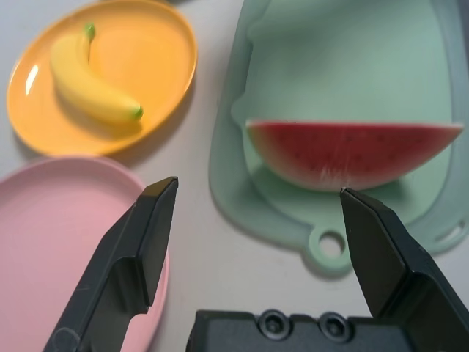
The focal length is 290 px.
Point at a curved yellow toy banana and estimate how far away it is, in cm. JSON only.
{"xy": [88, 84], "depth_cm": 28.5}
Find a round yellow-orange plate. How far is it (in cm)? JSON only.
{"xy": [165, 65], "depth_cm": 30.5}
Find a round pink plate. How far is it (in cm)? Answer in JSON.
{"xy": [65, 241], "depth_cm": 25.1}
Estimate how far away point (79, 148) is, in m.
0.278
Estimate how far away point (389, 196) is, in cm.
22.3
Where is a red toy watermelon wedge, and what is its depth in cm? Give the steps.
Location: (345, 149)
Edge pixels: (259, 154), (432, 158)
Size in the image = √((432 - 259)² + (158 - 154)²) = 173 px
Real size ≈ 10.9 cm
Distance = focal length · real size / size in the image = 290 · 10.9 / 173 = 18.3 cm
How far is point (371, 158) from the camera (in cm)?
18.2
